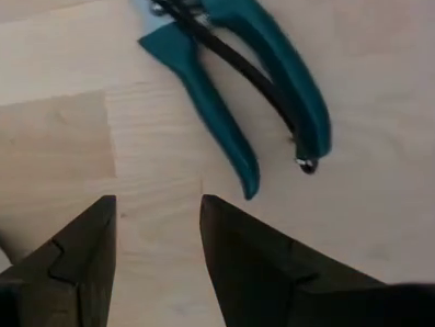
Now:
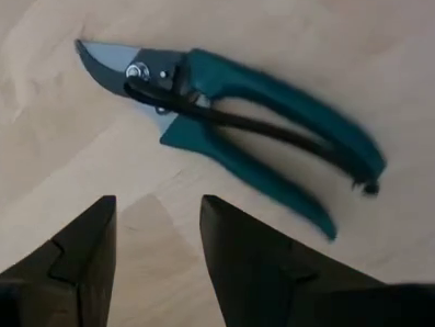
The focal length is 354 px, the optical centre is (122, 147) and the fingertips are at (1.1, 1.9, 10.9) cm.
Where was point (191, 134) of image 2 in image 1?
[174, 48]
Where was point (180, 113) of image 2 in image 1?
[176, 21]
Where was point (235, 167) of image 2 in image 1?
[200, 99]
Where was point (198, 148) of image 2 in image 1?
[175, 65]
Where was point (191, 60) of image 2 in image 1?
out of view
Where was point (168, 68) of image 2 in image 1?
out of view
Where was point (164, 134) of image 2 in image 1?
[146, 36]
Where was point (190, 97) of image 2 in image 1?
[192, 9]
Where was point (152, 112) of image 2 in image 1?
[143, 6]
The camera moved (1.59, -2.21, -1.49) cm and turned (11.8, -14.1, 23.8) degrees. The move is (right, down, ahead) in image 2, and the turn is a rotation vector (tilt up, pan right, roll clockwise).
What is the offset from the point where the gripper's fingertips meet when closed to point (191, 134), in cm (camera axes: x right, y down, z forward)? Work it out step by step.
Same point in image 1: (174, 48)
Lens distortion: small
With the camera's turn undone = (174, 48) rotated by (-11.8, 14.1, -23.8) degrees = (230, 88)
Disparity in y = 88 − 134 = -46 px
Pixels from centre = 88 − 147 = -59 px
Depth = (focal length × move down − pixels from centre × move ahead) ÷ disparity = (354 × (-2.21) − (-59) × (-1.49)) ÷ (-46) = (-782.34 − 87.91) ÷ (-46) = -870.25 ÷ (-46) = 18.9 cm
Right of the camera = (x − centre x) × depth ÷ focal length = (191 − 122) × 18.9 ÷ 354 = 3.7 cm
Down from the camera = (y − centre y) × depth ÷ focal length = (134 − 147) × 18.9 ÷ 354 = -0.7 cm
From the fingertips = (right, down, depth) − fingertips = (3.7, -0.7, 18.9) − (1.1, 1.9, 10.9) = (2.6, -2.6, 8.0) cm
Would the fingertips close on that exact spot? no
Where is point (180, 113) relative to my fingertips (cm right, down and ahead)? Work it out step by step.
Same point in image 1: (176, 21)
Lens distortion: small
With the camera's turn undone = (176, 21) rotated by (-11.8, 14.1, -23.8) degrees = (220, 64)
Disparity in y = 64 − 113 = -49 px
Pixels from centre = 64 − 147 = -83 px
Depth = (focal length × move down − pixels from centre × move ahead) ÷ disparity = (354 × (-2.21) − (-83) × (-1.49)) ÷ (-49) = (-782.34 − 123.67) ÷ (-49) = -906.01 ÷ (-49) = 18.5 cm
Right of the camera = (x − centre x) × depth ÷ focal length = (180 − 122) × 18.5 ÷ 354 = 3.0 cm
Down from the camera = (y − centre y) × depth ÷ focal length = (113 − 147) × 18.5 ÷ 354 = -1.8 cm
From the fingertips = (right, down, depth) − fingertips = (3.0, -1.8, 18.5) − (1.1, 1.9, 10.9) = (1.9, -3.7, 7.6) cm
Would the fingertips close on that exact spot? no
